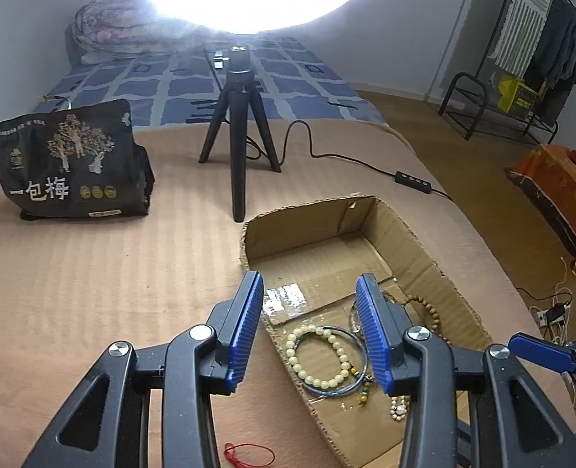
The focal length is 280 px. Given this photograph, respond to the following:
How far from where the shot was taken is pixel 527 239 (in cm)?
93.5

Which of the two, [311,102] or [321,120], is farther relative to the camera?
[311,102]

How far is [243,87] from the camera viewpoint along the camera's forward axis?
27.9 cm

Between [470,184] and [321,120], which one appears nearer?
[321,120]

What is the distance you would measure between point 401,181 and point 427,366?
0.435 metres

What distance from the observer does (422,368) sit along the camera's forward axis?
62mm

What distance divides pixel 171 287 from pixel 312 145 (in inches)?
13.56

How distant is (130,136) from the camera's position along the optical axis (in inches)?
10.02

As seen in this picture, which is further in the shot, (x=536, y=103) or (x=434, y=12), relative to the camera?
(x=536, y=103)

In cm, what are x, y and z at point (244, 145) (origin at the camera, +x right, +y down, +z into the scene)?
(-5.2, -10.2, 31.3)

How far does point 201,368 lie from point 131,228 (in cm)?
29.5

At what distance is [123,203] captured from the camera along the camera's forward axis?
0.974 feet

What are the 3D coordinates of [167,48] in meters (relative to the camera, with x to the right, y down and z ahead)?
(-0.455, -0.651, 0.785)

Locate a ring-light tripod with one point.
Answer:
(239, 139)

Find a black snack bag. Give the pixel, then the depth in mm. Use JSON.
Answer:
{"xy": [72, 162], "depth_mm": 252}

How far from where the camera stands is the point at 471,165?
1.265 metres

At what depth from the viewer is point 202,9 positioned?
0.638 ft

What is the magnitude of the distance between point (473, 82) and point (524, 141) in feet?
3.188

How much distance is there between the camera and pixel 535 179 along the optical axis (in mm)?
1097
